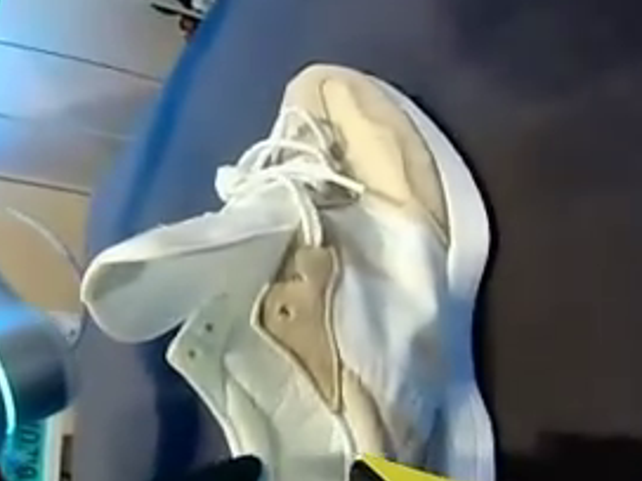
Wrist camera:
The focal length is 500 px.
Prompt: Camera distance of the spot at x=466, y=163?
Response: Close to 0.253 m.

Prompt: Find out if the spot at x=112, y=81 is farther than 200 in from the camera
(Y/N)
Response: N

